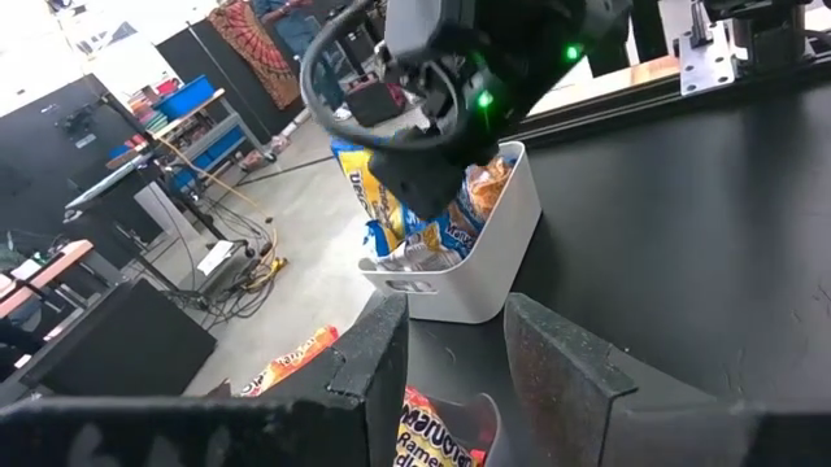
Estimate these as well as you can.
Prompt: Can you tell how far the white bin at pixel column 469, row 287 is from the camera?
Response: 36.3 cm

Prompt: Is the robot's tool lined up with the white bin at pixel column 469, row 287, allowing 4.7 cm of error?
Response: no

